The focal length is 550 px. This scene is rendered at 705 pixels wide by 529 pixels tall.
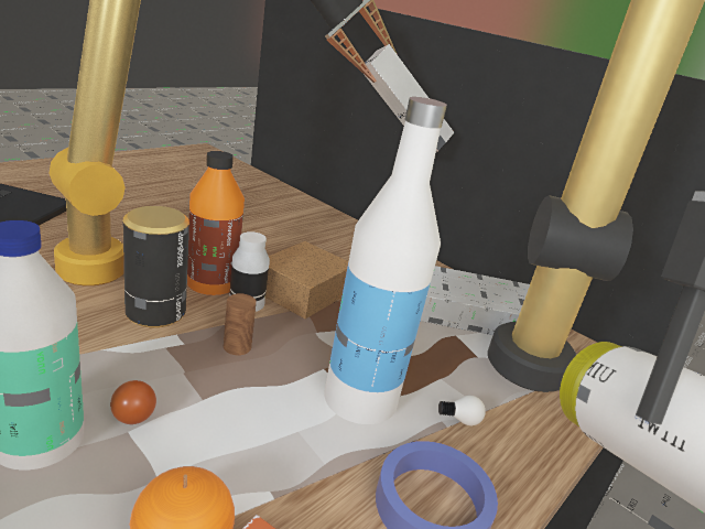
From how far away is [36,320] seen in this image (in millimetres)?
374

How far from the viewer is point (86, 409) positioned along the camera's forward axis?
1.606 ft

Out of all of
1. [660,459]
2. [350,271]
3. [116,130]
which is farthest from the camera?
[116,130]

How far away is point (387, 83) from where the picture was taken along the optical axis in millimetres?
856

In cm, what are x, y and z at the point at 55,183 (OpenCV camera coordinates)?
(-34.1, -9.3, 63.2)

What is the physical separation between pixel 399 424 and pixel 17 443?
32.4cm

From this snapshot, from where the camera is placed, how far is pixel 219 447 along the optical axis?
477 mm

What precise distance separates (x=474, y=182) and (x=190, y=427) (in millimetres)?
669

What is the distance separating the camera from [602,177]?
534mm

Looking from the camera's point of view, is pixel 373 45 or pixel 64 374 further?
pixel 373 45

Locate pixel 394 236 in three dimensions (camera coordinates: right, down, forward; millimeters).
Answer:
(34, -23, 448)

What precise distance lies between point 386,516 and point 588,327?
23.40 inches

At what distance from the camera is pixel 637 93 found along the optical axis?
499 millimetres

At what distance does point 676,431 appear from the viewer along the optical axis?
0.284 m

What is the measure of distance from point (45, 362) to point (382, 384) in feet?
0.909

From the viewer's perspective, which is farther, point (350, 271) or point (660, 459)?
point (350, 271)

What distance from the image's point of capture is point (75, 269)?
0.646m

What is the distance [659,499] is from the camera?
1582 mm

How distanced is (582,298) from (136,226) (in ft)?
1.560

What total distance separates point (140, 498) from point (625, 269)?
0.745m

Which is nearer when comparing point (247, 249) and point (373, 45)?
point (247, 249)

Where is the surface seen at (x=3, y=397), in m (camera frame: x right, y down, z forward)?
(-0.248, 0.094, 0.391)

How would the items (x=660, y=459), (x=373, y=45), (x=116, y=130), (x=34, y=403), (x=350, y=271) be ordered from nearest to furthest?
(x=660, y=459), (x=34, y=403), (x=350, y=271), (x=116, y=130), (x=373, y=45)
